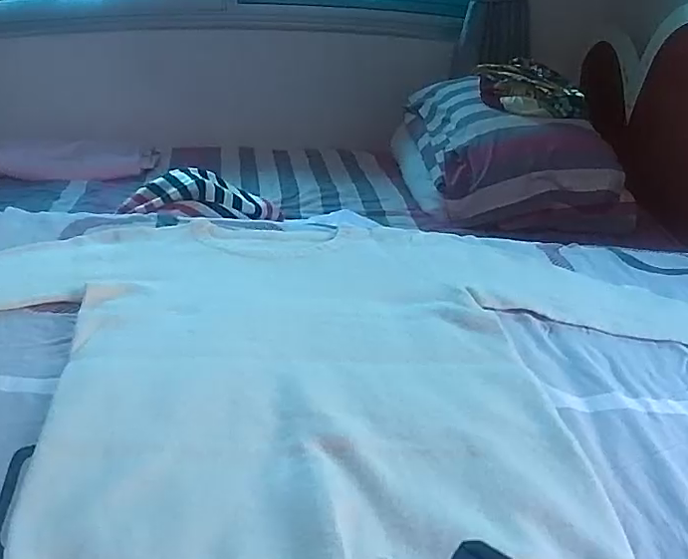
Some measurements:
**Question:** the depth at the spot at [61, 69]?
1) 53 cm 2) 214 cm 3) 26 cm 4) 106 cm
**Answer:** 2

**Question:** distance from camera to the spot at [59, 289]?
1) 44 cm 2) 65 cm
**Answer:** 2

**Question:** Which object, the spot at [442, 472] or the spot at [20, 214], has more distance to the camera?
1) the spot at [20, 214] 2) the spot at [442, 472]
**Answer:** 1

**Question:** The spot at [553, 161] is it farther from camera than the spot at [625, 120]?
1) Yes 2) No
**Answer:** 2

